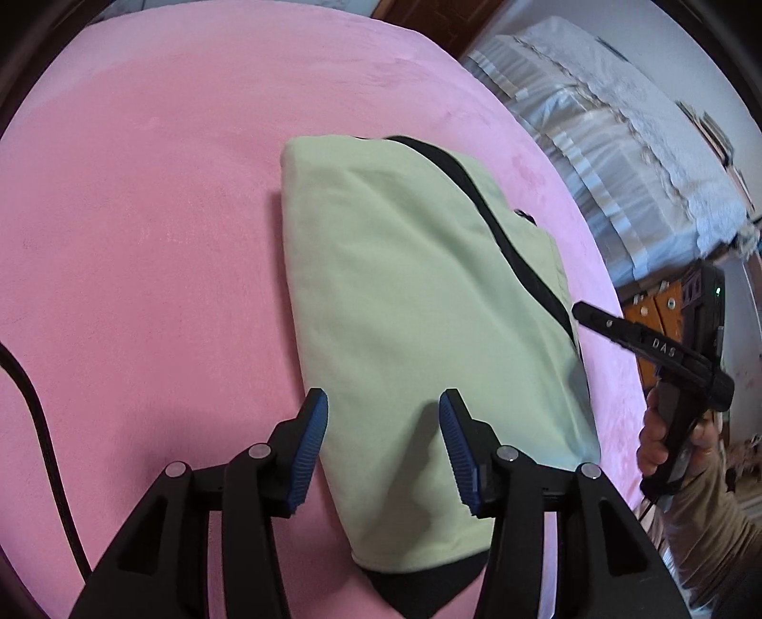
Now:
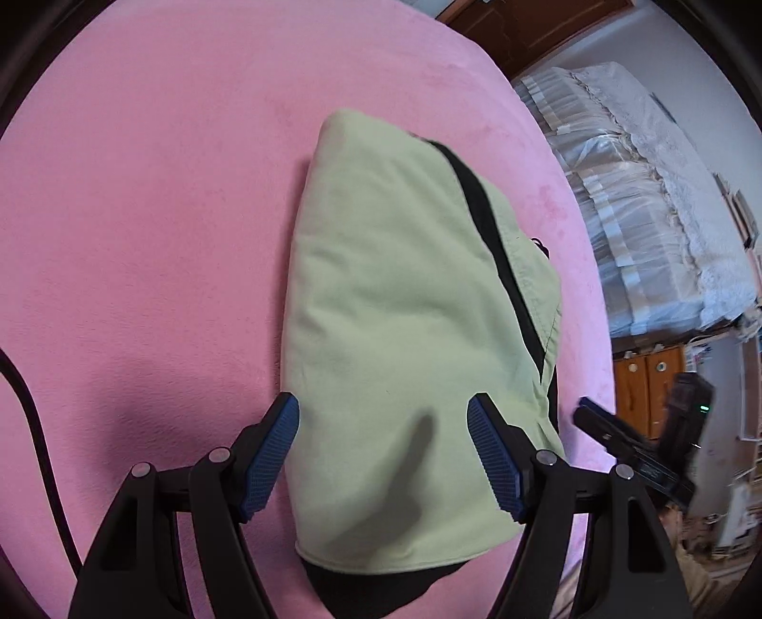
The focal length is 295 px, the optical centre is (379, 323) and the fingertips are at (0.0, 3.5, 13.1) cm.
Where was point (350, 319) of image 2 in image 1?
[357, 325]
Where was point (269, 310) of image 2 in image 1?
[276, 333]
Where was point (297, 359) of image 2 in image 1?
[315, 365]
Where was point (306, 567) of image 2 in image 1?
[365, 574]
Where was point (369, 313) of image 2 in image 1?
[375, 313]
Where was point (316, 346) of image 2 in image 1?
[330, 354]
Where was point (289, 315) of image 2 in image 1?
[296, 334]
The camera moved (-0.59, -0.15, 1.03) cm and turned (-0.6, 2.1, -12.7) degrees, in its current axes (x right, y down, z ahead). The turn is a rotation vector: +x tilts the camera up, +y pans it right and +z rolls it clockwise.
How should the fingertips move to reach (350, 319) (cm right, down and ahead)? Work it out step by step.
Same point in image 1: (357, 325)
Lens distortion: small
With the camera's turn undone = (357, 325) rotated by (0.6, -2.1, 12.7) degrees = (347, 316)
Parallax in x = 347 − 350 = -3 px, too small to triangulate
Depth by eye ≈ 15.2 cm
Right of the camera = (x − centre x) × depth ÷ focal length = (350 − 379) × 15.2 ÷ 295 = -1.5 cm
Down from the camera = (y − centre y) × depth ÷ focal length = (319 − 323) × 15.2 ÷ 295 = -0.2 cm
Offset = (right, down, depth) − fingertips = (-1.5, -0.2, 15.2) − (0.0, 3.5, 13.1) = (-1.5, -3.7, 2.1) cm
If I closed now, would that point be between the fingertips? no
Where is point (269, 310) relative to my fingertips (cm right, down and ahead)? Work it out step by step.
Same point in image 1: (276, 333)
Lens distortion: small
With the camera's turn undone = (276, 333) rotated by (0.6, -2.1, 12.7) degrees = (264, 306)
Parallax in x = 264 − 269 = -5 px, too small to triangulate
Depth by eye ≈ 17.2 cm
Right of the camera ≈ -6.7 cm
Down from the camera ≈ -0.8 cm
Offset = (right, down, depth) − fingertips = (-6.7, -0.8, 17.2) − (0.0, 3.5, 13.1) = (-6.7, -4.3, 4.1) cm
If I closed now, would that point be between the fingertips? no
